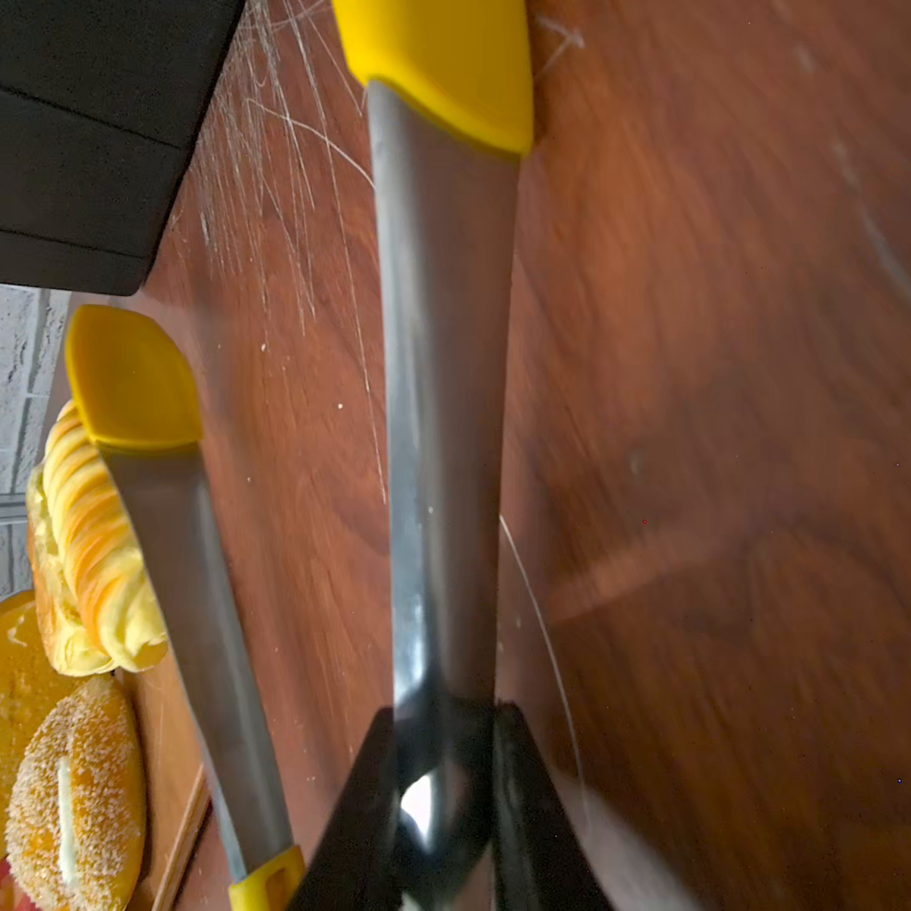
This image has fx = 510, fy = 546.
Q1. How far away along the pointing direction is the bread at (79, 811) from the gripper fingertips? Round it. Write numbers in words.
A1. nine centimetres

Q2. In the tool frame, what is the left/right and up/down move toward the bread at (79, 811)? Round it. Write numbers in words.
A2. eighteen centimetres to the left, seventeen centimetres down

